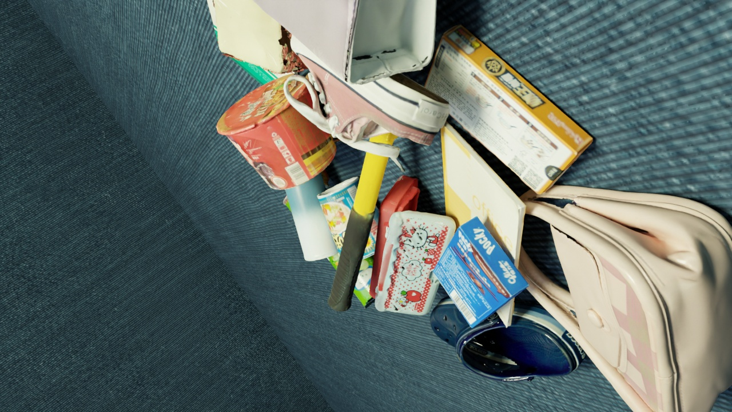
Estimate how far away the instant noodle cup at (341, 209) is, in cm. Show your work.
Edge pixels: (339, 182), (367, 257)
Physical span across the line of sight ≈ 12.2 cm
Apparent span = √((367 − 339)² + (257 − 182)²) = 80 px
Focal length ≈ 520 px
Depth = focal length × physical span ÷ apparent span = 520 × 12.2 ÷ 80 = 79.3 cm
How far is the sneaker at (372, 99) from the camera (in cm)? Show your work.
Edge pixels: (292, 48), (449, 105)
Physical span across the line of sight ≈ 16.3 cm
Apparent span = √((449 − 292)² + (105 − 48)²) = 167 px
Depth = focal length × physical span ÷ apparent span = 520 × 16.3 ÷ 167 = 50.8 cm
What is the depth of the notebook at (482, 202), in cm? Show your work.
Edge pixels: (447, 124), (507, 326)
Physical span across the line of sight ≈ 23.2 cm
Apparent span = √((507 − 447)² + (326 − 124)²) = 211 px
Depth = focal length × physical span ÷ apparent span = 520 × 23.2 ÷ 211 = 57.2 cm
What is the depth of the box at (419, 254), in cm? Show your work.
Edge pixels: (420, 211), (390, 311)
Physical span across the line of sight ≈ 13.9 cm
Apparent span = √((420 − 390)² + (311 − 211)²) = 104 px
Depth = focal length × physical span ÷ apparent span = 520 × 13.9 ÷ 104 = 69.5 cm
